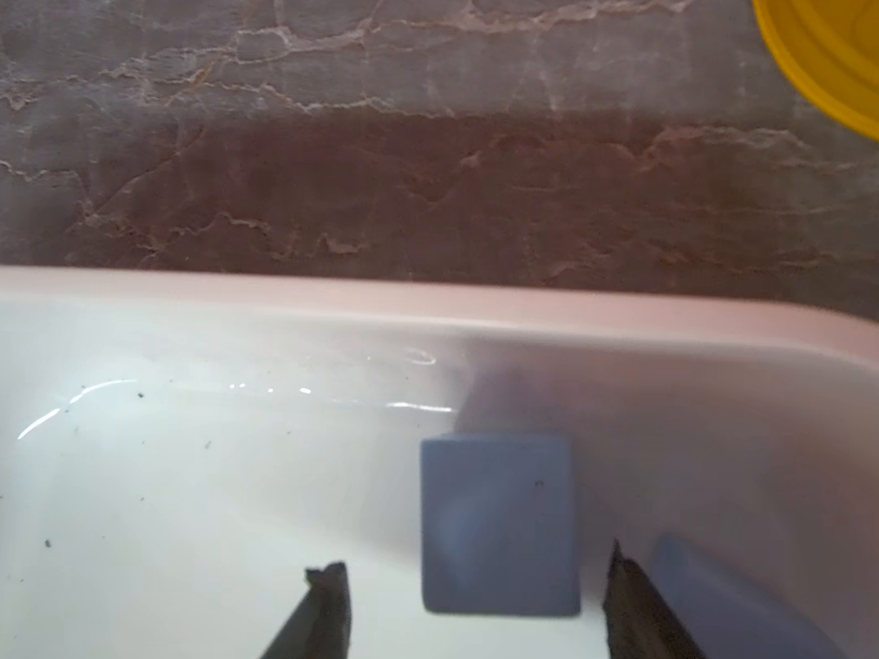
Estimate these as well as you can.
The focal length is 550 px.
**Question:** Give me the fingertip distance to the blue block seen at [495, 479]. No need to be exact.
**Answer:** The blue block seen at [495, 479] sits 2 centimeters from the gripper's fingertips.

